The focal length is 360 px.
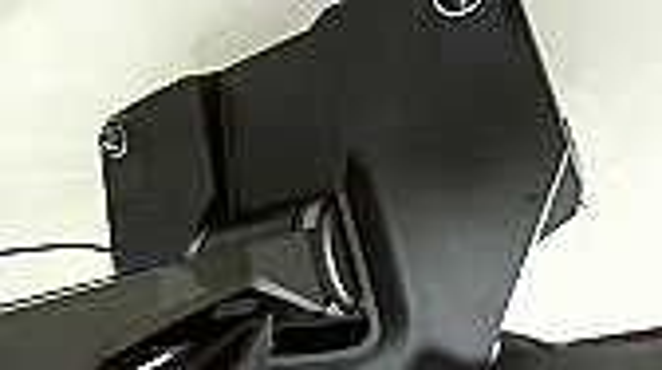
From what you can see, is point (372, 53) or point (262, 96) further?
point (262, 96)

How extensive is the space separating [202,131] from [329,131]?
0.190 meters

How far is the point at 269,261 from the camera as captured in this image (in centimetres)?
30.4

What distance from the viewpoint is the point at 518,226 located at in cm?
35.6

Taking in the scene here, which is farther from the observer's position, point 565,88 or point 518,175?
point 565,88

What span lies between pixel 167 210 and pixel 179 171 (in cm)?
6.2

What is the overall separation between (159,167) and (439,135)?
0.411 metres

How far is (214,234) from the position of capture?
400 mm

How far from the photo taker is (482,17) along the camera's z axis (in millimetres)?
379

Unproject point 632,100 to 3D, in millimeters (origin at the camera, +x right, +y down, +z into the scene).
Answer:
(468, -131, 550)

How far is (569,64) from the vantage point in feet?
1.888

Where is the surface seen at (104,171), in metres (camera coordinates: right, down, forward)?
(-0.374, -0.022, 0.589)

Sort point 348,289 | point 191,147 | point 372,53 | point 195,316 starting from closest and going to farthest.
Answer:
1. point 195,316
2. point 348,289
3. point 372,53
4. point 191,147

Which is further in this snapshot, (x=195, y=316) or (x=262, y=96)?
(x=262, y=96)

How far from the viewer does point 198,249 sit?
401 mm

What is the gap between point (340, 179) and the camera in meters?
0.386

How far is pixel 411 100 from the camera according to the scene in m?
0.400

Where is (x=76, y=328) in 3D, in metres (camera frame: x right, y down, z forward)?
(-0.118, 0.067, 0.166)

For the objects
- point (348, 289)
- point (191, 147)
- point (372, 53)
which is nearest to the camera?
point (348, 289)

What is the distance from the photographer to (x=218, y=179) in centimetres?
50.9

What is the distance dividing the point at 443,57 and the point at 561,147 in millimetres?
153

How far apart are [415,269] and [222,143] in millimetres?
333

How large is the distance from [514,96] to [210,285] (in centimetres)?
33.9
